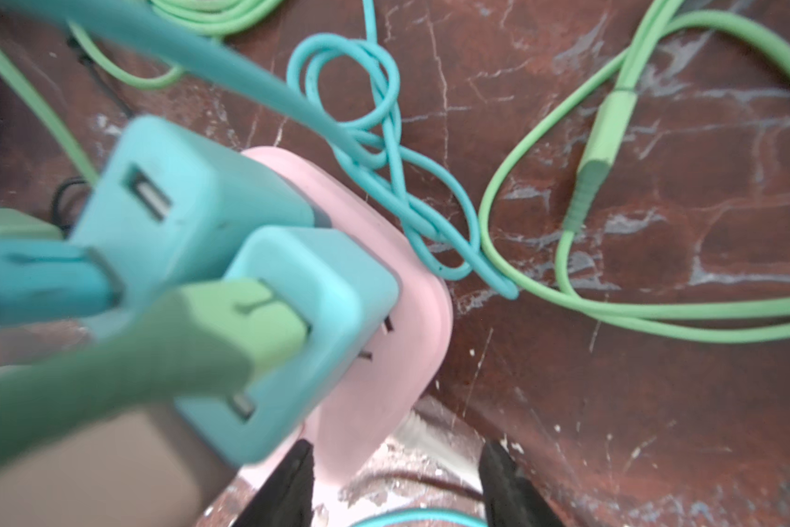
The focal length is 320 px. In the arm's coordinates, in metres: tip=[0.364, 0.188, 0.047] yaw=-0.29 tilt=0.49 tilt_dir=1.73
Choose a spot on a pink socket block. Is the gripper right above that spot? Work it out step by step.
Pink socket block: at (382, 380)
Spot straight below the gripper: (394, 441)
Error right in the picture ≈ -0.004 m
Error up in the picture ≈ 0.019 m
Picture right, in the arm's axes = (cos(yaw), sin(yaw)) = (cos(-0.29), sin(-0.29)) = (0.958, -0.286)
Picture up, in the arm's axes = (-sin(yaw), cos(yaw)) = (0.286, 0.958)
Move = error right × picture right + error up × picture up = -0.004 × (0.958, -0.286) + 0.019 × (0.286, 0.958) = (0.002, 0.019) m
Target = tip + move = (0.364, 0.188) + (0.002, 0.019) = (0.366, 0.207) m
Distance to move = √(0.002² + 0.019²) = 0.019 m
Lined up (within 0.02 m)? 0.019 < 0.02, so yes
